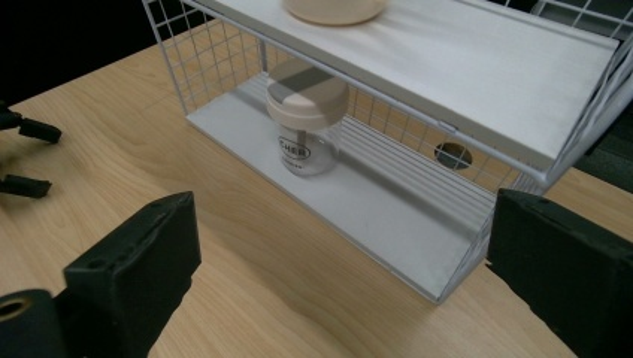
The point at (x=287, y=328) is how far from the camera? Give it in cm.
Its depth is about 29.5 centimetres.

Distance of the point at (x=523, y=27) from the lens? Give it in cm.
The camera is 23.8 centimetres from the point at (x=523, y=27).

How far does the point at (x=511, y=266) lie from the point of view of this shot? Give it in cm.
8.3 centimetres from the camera.

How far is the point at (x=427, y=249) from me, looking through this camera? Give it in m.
It's about 0.327 metres away.

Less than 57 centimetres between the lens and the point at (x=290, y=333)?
Yes.

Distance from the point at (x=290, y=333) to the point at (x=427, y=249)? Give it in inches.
~6.1 inches

